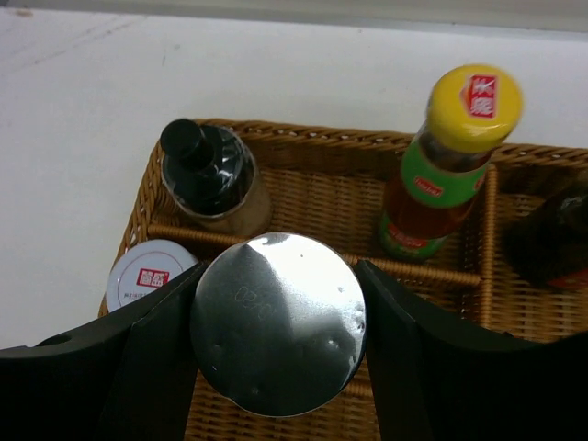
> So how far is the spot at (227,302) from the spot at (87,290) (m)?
They're about 0.294 meters apart.
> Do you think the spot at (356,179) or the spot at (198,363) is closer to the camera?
It looks like the spot at (198,363) is nearer.
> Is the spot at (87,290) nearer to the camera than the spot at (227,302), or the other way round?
The spot at (227,302), I think.
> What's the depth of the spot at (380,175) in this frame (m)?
Depth: 0.321 meters.
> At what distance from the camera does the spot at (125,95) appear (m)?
0.413 meters or so.
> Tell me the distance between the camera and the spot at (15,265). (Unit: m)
It's about 0.363 meters away.
